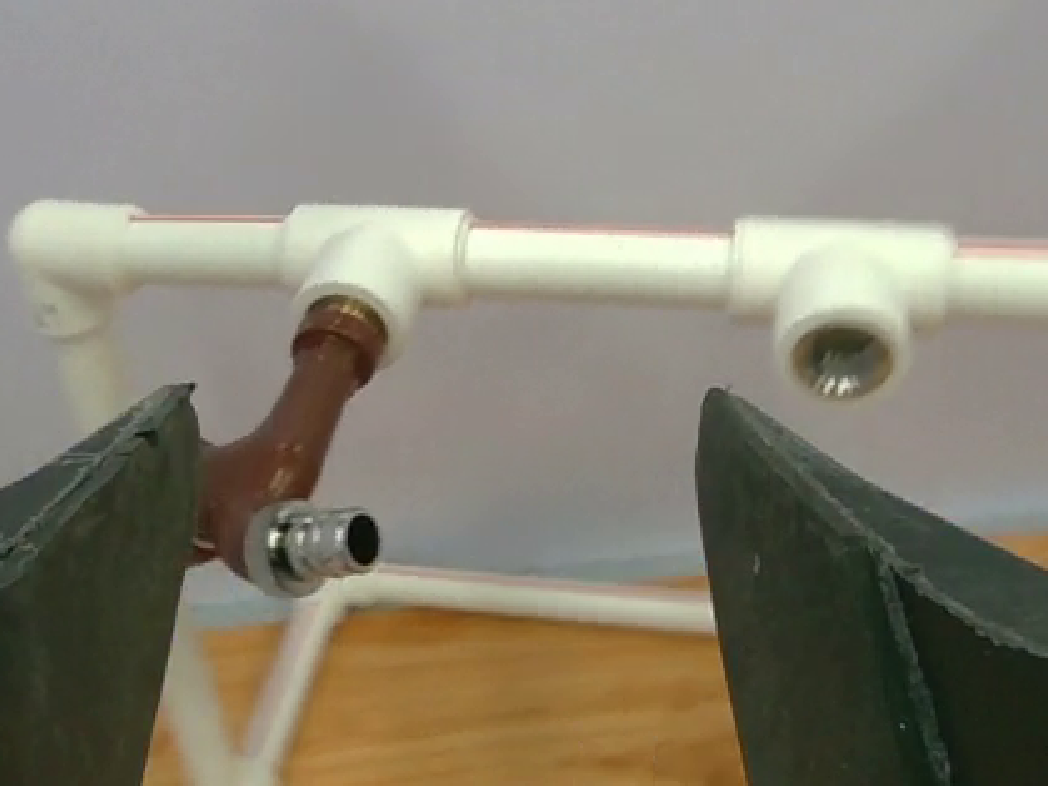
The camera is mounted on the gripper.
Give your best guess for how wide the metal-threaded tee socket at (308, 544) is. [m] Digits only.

0.020

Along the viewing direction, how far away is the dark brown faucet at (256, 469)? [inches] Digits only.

11.2

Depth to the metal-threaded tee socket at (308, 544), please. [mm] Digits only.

251

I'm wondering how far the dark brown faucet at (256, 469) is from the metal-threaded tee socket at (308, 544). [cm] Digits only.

3.9

